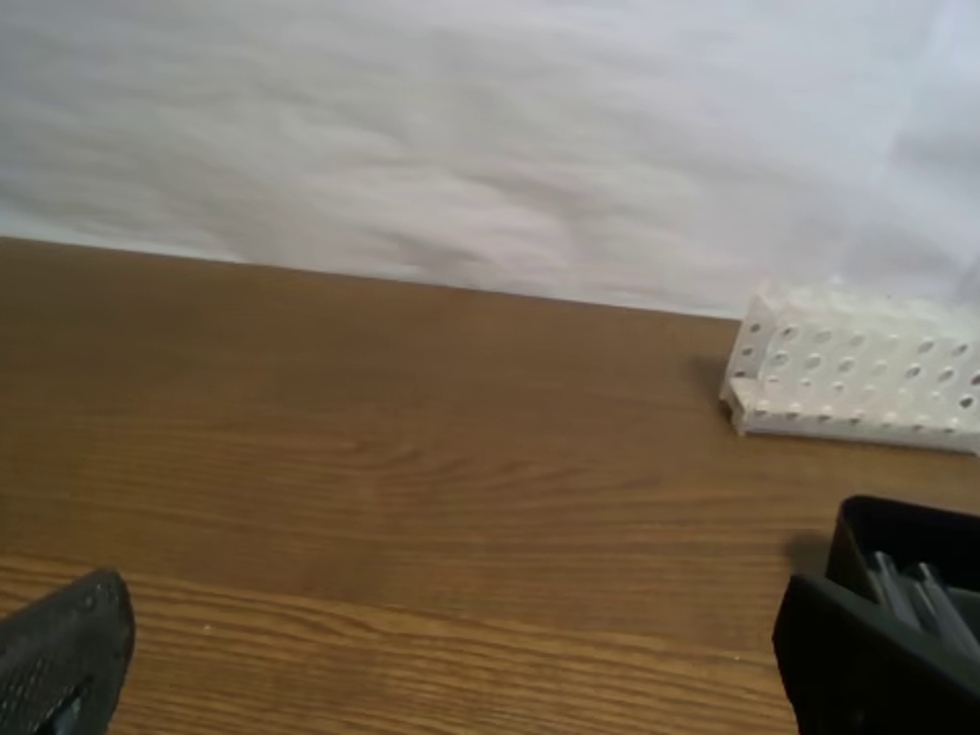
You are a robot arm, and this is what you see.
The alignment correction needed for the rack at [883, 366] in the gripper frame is 10.4 inches right and 4.6 inches down.
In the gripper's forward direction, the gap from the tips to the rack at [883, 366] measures 13.2 inches.
